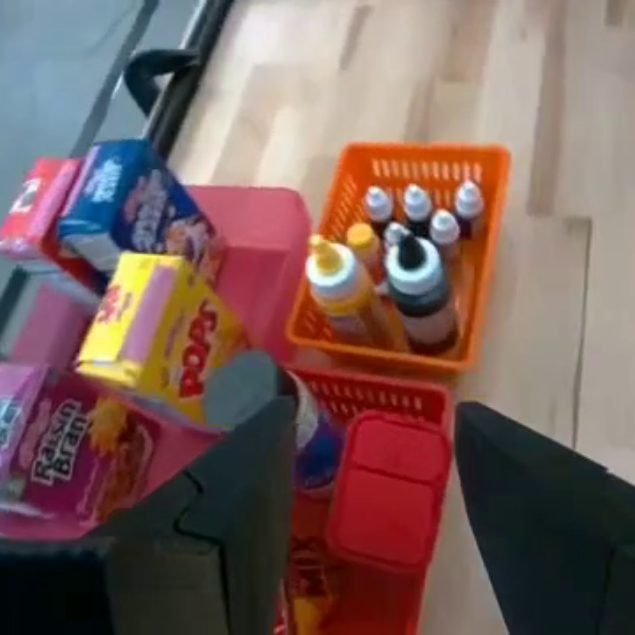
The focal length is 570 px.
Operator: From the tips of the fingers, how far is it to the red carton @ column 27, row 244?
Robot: About 30.9 cm.
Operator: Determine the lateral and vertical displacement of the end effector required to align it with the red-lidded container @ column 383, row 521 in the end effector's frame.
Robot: Right: 1.5 cm; down: 11.2 cm.
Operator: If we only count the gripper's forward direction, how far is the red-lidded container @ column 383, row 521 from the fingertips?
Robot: About 11.0 cm.
